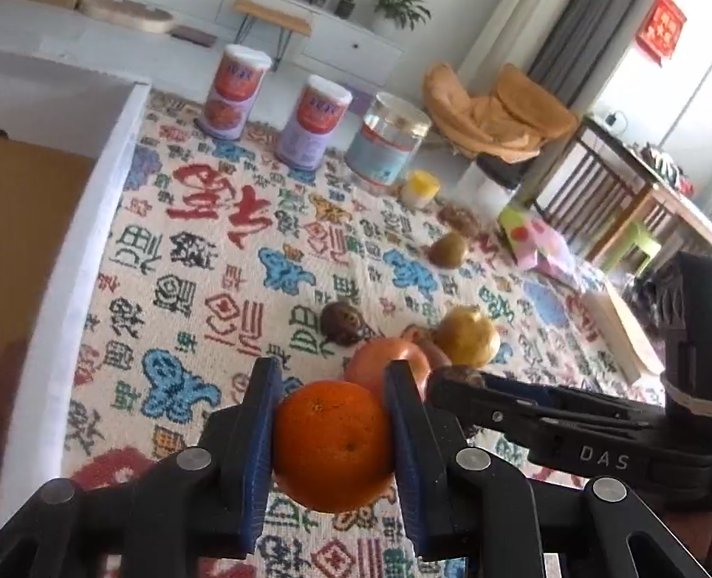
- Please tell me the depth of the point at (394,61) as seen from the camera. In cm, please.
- Roughly 266.2 cm.
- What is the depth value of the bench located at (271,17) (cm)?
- Roughly 219.4 cm.
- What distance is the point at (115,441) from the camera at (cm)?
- Roughly 24.7 cm.
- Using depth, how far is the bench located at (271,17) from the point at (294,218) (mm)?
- Roughly 2248 mm.
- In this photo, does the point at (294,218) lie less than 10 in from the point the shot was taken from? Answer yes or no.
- No.
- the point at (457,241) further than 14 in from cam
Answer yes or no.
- Yes.
